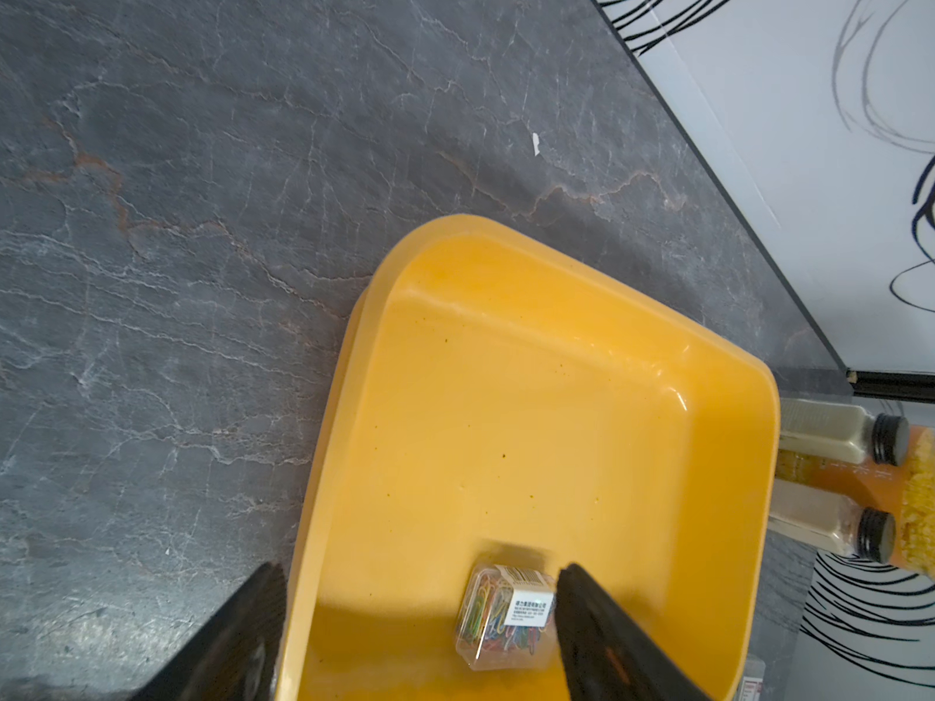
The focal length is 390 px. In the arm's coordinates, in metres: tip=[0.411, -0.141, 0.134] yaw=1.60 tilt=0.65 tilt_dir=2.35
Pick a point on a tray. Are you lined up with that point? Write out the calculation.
Tray: pixel (548, 427)
Where the gripper would land if lowered vertically: (304, 448)
Offset right in the picture ~ 0.168 m
Offset up in the picture ~ -0.006 m (as if seen from straight overhead; perspective puts the point's pixel above the landing spot)
Picture right, in the arm's axes = (cos(yaw), sin(yaw)) = (cos(1.60), sin(1.60)) = (-0.029, 1.000)
Picture up, in the arm's axes = (-sin(yaw), cos(yaw)) = (-1.000, -0.029)
Move = offset right * picture right + offset up * picture up = 0.168 * (-0.029, 1.000) + (-0.006) * (-1.000, -0.029) = (0.001, 0.168) m
Goal = tip + move = (0.411, -0.141) + (0.001, 0.168) = (0.412, 0.027) m
Distance to move = sqrt(0.001**2 + 0.168**2) = 0.168 m
Lined up (within 0.02 m)? 0.168 >= 0.02, so no
